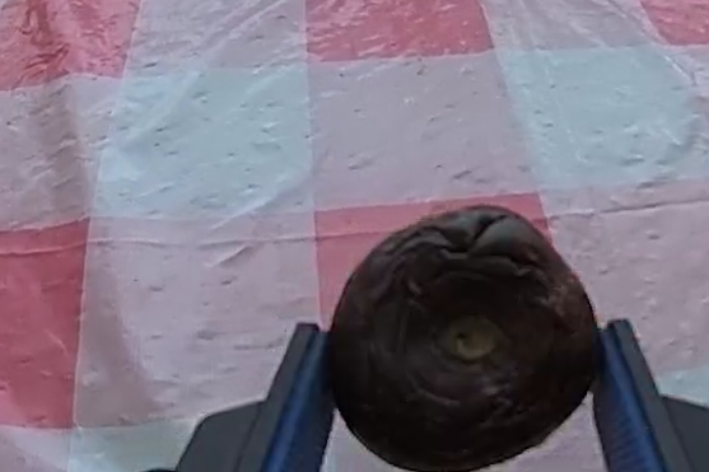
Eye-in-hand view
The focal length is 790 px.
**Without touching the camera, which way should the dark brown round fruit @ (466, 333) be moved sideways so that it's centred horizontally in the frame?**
left

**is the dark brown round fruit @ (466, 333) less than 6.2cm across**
yes

